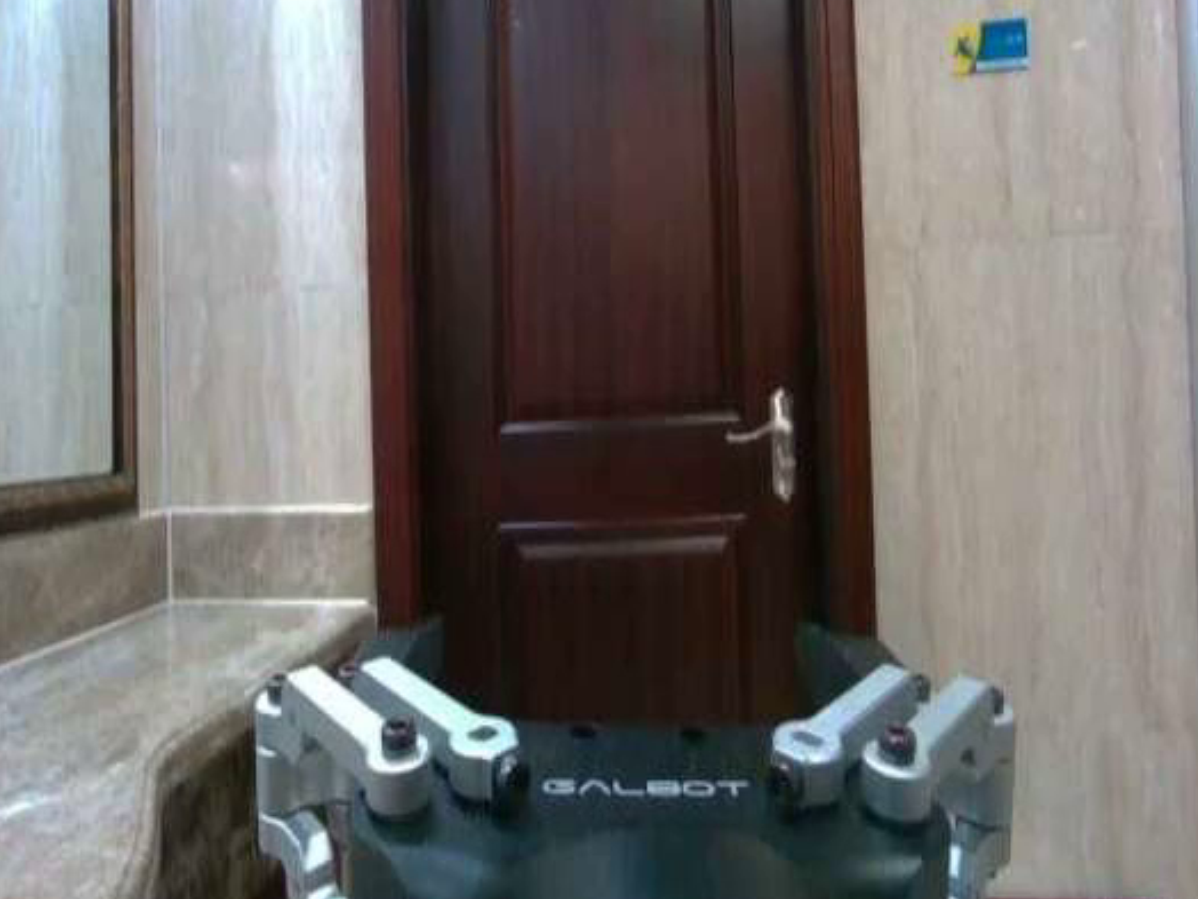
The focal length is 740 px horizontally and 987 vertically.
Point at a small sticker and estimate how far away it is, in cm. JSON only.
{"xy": [981, 46], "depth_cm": 122.9}
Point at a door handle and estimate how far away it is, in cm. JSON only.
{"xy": [780, 428], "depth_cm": 130.1}
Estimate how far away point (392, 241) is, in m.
1.267
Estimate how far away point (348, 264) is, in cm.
129.3
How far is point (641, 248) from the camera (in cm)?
135.5
